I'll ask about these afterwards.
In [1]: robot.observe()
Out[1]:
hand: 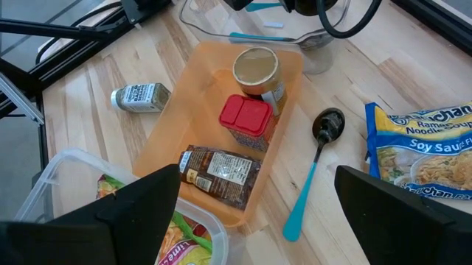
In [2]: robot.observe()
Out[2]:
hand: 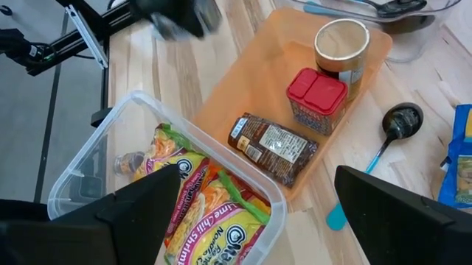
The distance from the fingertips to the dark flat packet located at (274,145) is 26 cm.
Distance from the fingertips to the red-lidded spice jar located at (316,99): 21 cm.
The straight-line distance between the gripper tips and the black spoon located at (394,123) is 29 cm.
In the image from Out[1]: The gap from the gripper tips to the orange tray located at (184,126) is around 33 cm.
